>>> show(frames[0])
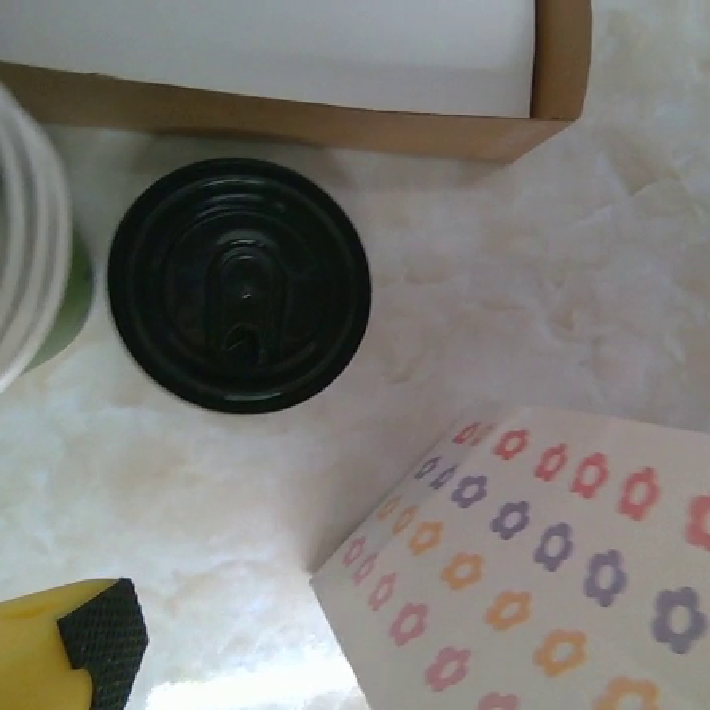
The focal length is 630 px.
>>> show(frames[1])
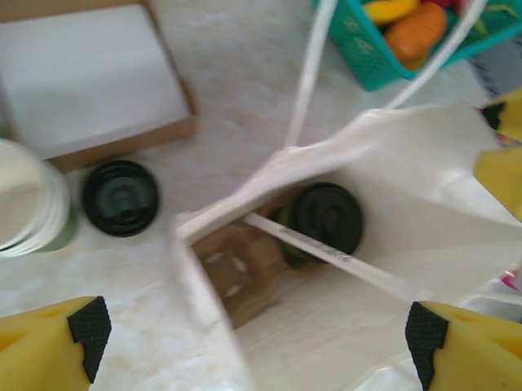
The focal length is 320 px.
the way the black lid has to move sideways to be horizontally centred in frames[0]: right.
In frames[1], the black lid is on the left.
